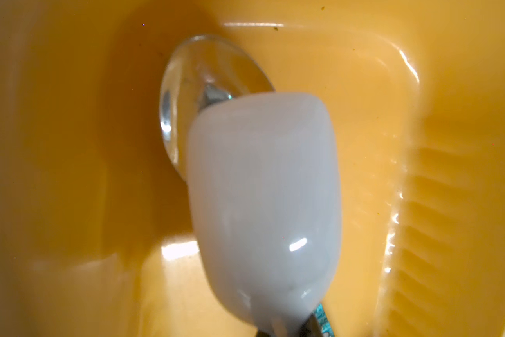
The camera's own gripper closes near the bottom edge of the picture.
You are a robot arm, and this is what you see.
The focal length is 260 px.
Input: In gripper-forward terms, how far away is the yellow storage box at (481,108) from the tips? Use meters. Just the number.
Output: 0.053
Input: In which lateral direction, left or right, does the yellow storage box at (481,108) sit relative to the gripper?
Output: right
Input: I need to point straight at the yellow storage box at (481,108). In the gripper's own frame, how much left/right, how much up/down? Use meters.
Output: right: 0.086, up: 0.061
